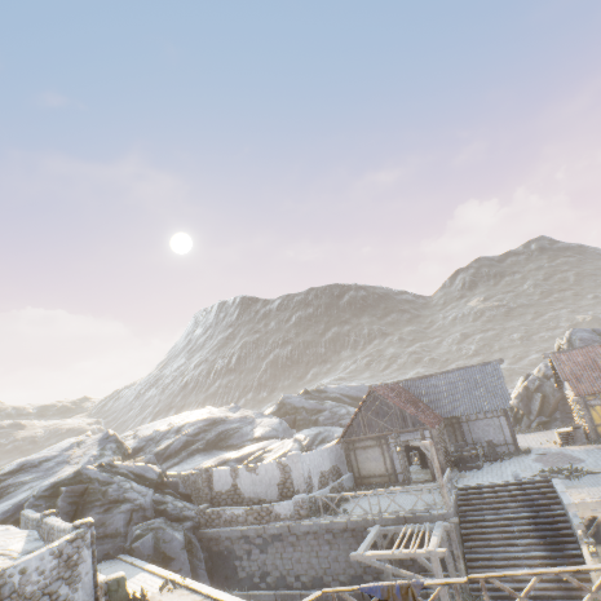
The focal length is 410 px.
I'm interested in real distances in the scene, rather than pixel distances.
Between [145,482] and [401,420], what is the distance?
634 inches

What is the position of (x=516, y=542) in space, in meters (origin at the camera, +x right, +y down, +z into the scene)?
(9.45, 10.76, 18.71)

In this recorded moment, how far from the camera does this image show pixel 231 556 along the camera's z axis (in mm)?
22212

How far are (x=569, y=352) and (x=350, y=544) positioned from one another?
20315mm

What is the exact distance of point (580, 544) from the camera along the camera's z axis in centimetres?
1641

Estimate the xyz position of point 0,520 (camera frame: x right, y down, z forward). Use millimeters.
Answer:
(-17150, 12658, 22854)

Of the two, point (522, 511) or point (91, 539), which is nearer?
point (91, 539)

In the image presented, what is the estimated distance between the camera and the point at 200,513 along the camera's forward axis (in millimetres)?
23695

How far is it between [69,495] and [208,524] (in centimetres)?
792

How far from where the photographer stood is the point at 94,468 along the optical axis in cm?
2421

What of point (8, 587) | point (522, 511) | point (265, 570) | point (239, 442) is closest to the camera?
point (8, 587)

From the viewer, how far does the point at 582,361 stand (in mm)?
28478

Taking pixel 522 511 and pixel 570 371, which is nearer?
pixel 522 511

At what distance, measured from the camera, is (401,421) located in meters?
25.4

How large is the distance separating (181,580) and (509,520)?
14875mm

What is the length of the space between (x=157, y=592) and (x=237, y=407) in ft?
91.3

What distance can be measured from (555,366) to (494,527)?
1379 cm

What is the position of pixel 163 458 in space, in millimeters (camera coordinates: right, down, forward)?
(-11107, 12863, 32810)

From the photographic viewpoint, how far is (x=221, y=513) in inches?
914

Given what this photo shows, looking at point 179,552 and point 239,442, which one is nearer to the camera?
point 179,552

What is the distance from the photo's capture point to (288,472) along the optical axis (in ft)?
75.4

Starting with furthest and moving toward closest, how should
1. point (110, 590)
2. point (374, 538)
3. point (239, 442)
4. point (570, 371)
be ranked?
point (239, 442) > point (570, 371) > point (374, 538) > point (110, 590)

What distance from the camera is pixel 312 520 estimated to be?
68.7ft
